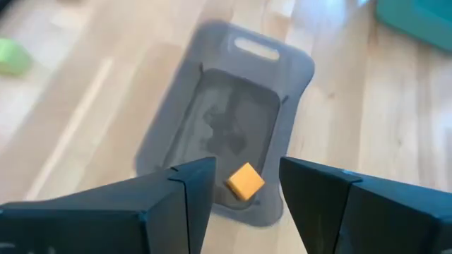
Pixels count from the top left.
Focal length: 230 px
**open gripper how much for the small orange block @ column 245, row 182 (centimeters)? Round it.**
3

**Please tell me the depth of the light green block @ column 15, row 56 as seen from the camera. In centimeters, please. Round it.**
28

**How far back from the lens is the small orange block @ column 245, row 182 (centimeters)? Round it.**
26

